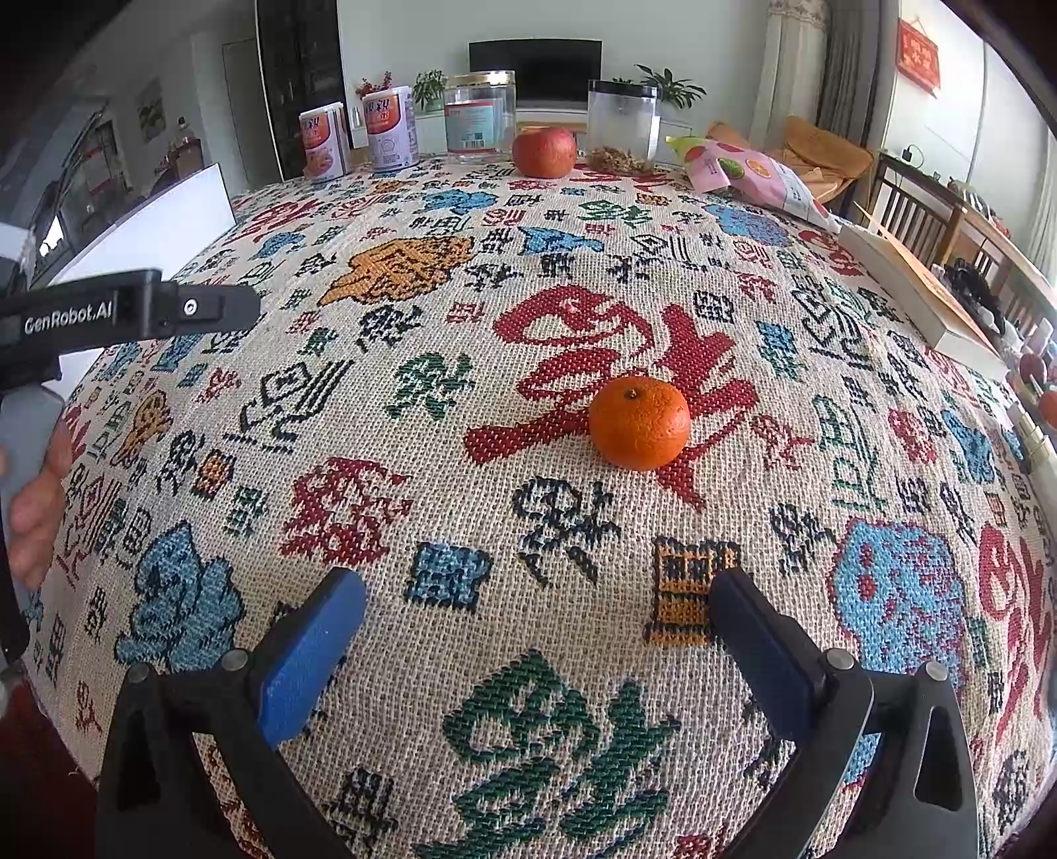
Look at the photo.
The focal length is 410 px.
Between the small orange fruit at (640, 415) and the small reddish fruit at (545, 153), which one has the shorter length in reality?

the small orange fruit

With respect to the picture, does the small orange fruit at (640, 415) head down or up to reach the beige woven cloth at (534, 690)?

down

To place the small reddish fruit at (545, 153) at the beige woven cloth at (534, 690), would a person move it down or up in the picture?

down

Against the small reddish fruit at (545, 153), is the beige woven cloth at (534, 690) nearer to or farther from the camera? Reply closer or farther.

closer

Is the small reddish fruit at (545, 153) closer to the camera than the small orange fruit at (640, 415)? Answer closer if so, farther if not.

farther

